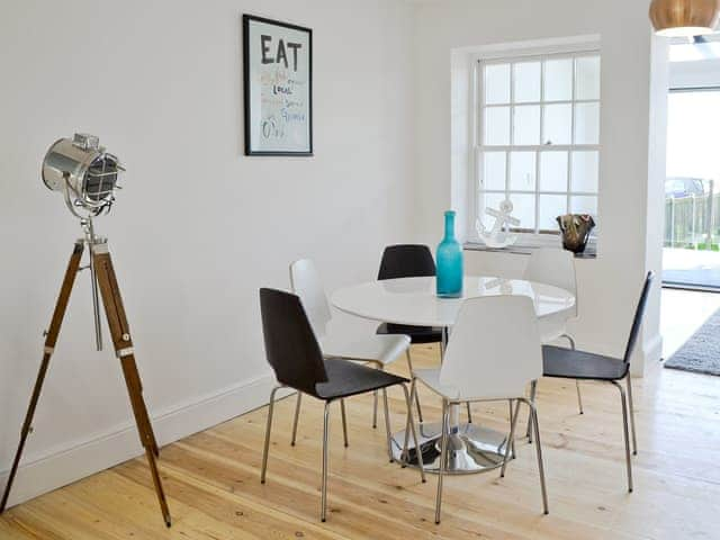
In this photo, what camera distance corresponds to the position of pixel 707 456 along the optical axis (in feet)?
11.4

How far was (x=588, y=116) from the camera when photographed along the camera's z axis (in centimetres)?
511

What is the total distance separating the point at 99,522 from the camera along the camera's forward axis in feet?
9.66

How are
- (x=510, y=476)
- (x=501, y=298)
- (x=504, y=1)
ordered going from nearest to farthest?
1. (x=501, y=298)
2. (x=510, y=476)
3. (x=504, y=1)

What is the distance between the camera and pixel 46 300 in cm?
316

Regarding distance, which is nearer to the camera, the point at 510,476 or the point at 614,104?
the point at 510,476

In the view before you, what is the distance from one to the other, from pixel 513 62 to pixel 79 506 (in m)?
3.96

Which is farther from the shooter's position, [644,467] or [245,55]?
[245,55]

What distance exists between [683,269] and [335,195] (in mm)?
4829

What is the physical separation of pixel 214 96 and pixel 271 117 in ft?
1.35

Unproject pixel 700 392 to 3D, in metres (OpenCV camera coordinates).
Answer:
(1.95, 0.70, 4.40)

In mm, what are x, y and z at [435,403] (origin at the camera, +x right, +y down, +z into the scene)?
(423, 742, 4270)

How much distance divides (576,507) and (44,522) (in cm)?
206

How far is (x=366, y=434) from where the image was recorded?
3.82 meters

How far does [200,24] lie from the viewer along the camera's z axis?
3.75 meters

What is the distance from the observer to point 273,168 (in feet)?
14.0

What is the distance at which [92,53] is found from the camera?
325cm

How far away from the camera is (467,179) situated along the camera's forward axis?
5.63 m

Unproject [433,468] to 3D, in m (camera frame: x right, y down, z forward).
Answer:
(0.32, 0.87, 3.38)

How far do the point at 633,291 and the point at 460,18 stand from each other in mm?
2146

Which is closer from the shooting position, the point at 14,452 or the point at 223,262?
the point at 14,452

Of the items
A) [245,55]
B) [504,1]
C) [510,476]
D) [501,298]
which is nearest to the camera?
[501,298]

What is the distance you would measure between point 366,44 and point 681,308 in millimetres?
3768
